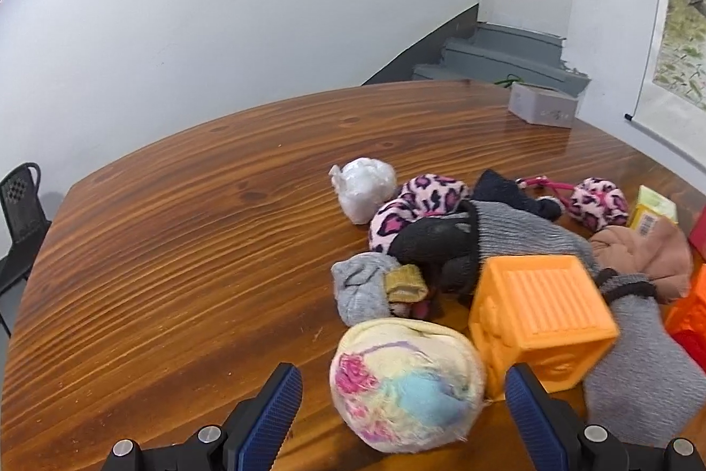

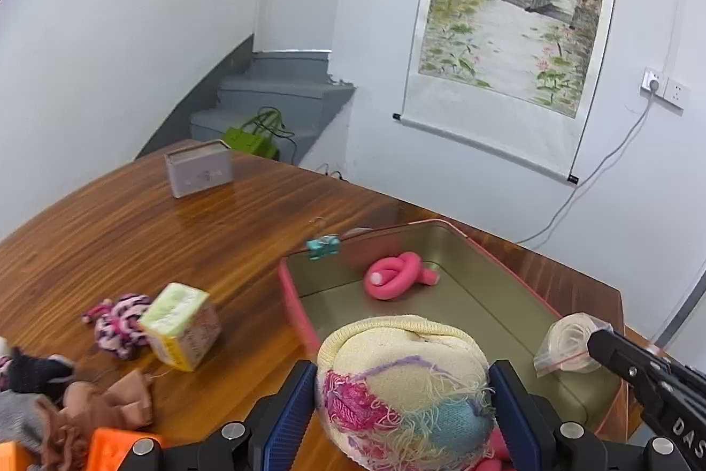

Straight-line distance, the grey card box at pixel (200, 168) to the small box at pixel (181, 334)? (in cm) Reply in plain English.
The distance from the grey card box at pixel (200, 168) to the small box at pixel (181, 334) is 34.7 centimeters.
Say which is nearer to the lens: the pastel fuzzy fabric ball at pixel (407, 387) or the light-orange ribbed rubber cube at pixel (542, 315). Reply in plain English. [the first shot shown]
Between the pastel fuzzy fabric ball at pixel (407, 387) and the light-orange ribbed rubber cube at pixel (542, 315), the one closer to the camera is the pastel fuzzy fabric ball.
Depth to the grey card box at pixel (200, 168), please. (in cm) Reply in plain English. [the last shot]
Looking through the camera, the grey card box at pixel (200, 168) is about 42.5 centimeters away.
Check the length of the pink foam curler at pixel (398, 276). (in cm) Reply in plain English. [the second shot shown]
In the real world, the longest dimension of the pink foam curler at pixel (398, 276) is about 5.9 centimeters.
